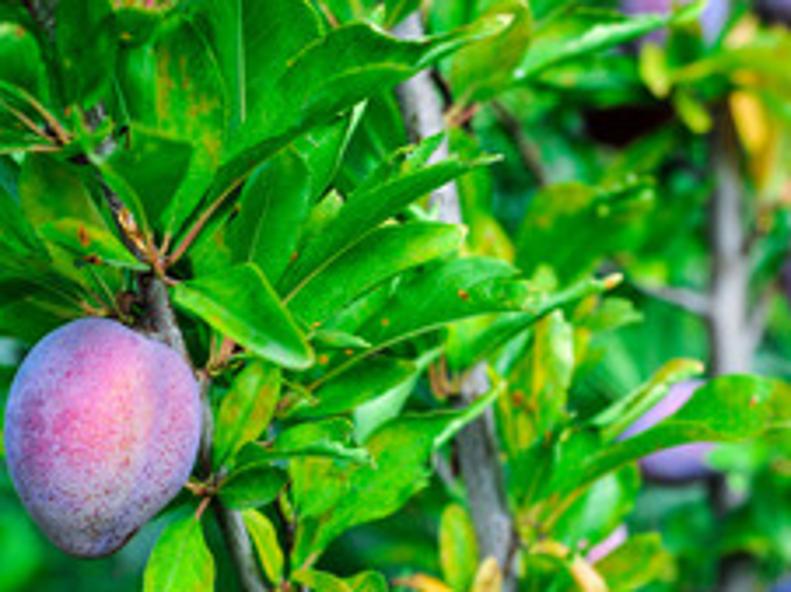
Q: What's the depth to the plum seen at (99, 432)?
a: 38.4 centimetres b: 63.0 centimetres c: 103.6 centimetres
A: a
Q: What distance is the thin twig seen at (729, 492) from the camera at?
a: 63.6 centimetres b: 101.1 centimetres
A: a
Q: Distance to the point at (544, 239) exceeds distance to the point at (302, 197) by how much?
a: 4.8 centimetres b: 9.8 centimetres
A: b
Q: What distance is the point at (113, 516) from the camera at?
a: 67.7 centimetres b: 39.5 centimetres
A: b
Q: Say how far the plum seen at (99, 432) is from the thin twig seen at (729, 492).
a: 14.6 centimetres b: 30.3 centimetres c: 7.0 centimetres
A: b
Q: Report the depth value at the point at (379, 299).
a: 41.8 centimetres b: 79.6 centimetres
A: a
